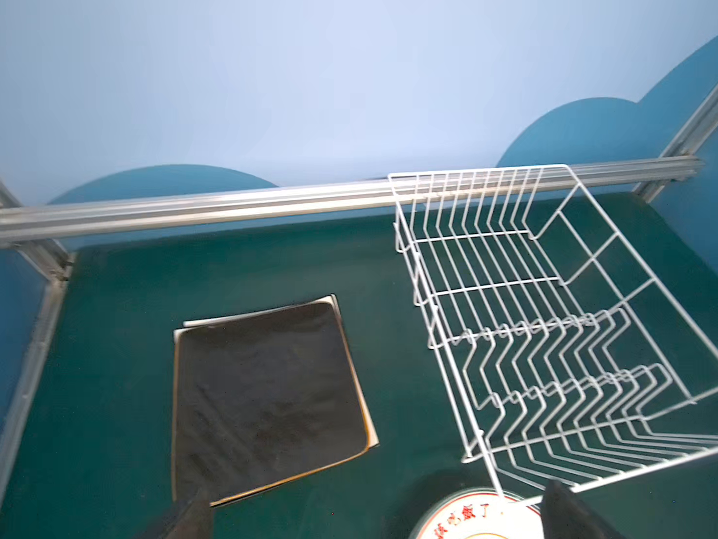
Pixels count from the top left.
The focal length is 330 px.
How far away from the viewer does the surface at [512, 363] sit, in mm?

452

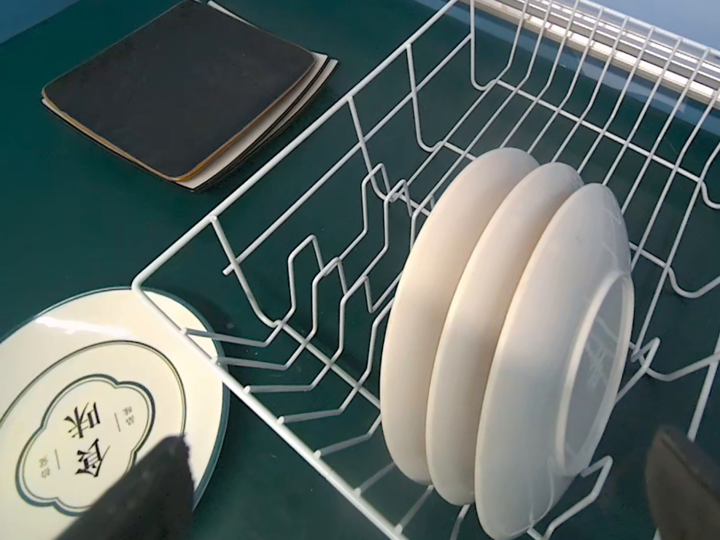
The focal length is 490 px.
How far away from the viewer does the surface at [117, 114] sit, in mm?

496

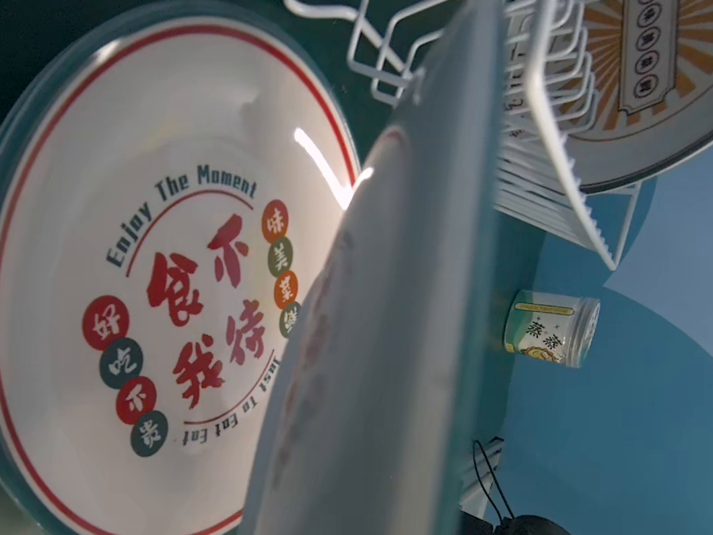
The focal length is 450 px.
How far away from the viewer does the surface at [90, 500] sit, in mm?

133

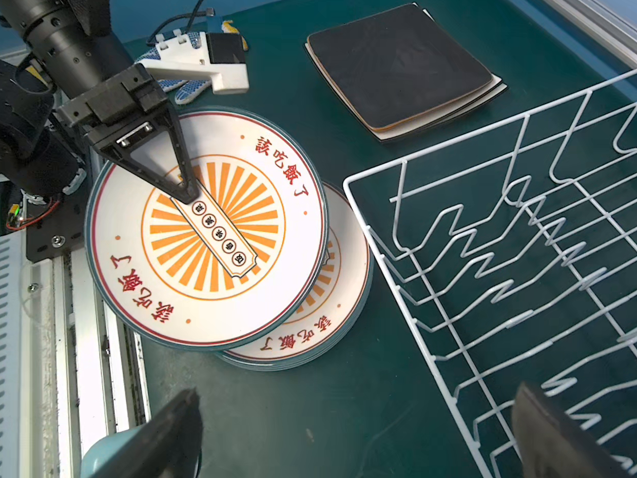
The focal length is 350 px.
How far away from the viewer does the surface at [212, 321] sit, in mm?

298

